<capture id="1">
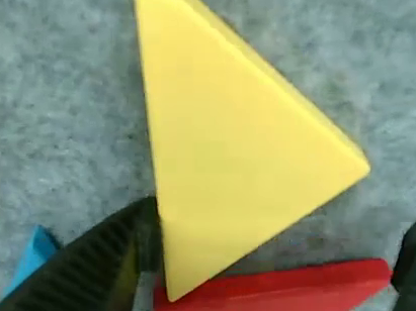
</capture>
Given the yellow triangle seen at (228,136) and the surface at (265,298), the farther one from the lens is the surface at (265,298).
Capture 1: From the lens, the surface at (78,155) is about 108 millimetres away.
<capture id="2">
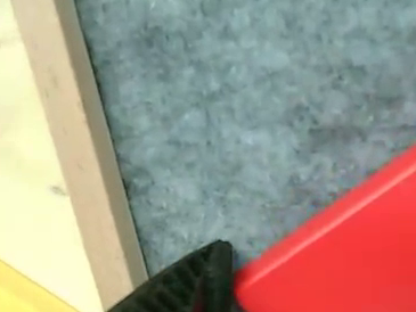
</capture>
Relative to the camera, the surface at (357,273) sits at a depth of 106 millimetres.
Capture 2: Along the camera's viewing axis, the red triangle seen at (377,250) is 104 millimetres out.
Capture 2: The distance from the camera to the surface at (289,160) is 115 millimetres.
